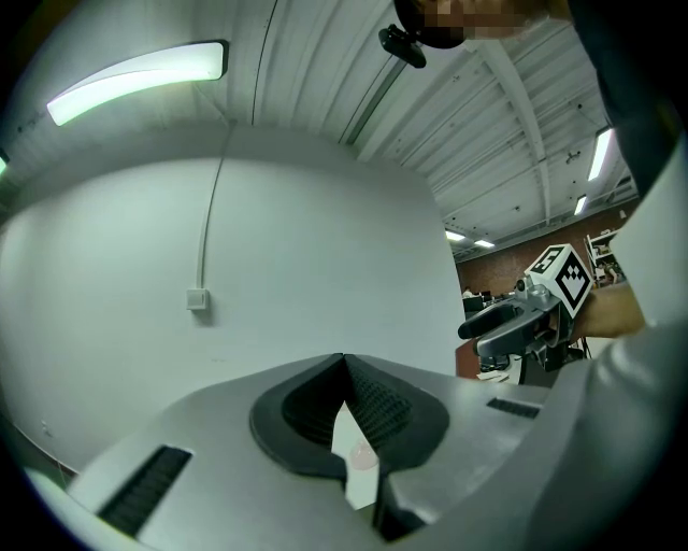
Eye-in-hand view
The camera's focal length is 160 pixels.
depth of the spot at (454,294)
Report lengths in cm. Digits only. 137.5
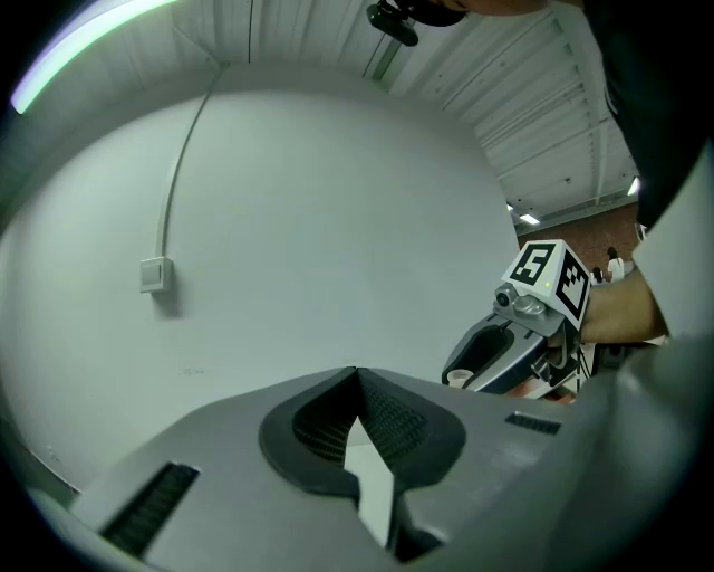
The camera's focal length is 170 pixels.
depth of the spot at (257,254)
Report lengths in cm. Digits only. 42.3
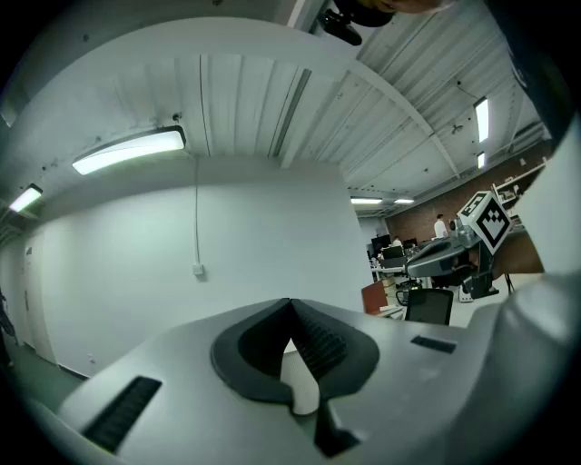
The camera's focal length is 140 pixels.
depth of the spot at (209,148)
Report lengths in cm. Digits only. 131.7
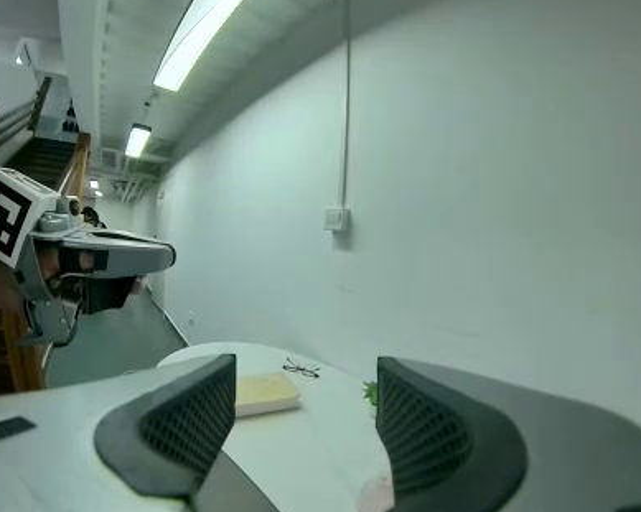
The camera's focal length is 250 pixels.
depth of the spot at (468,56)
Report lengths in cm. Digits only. 60.2
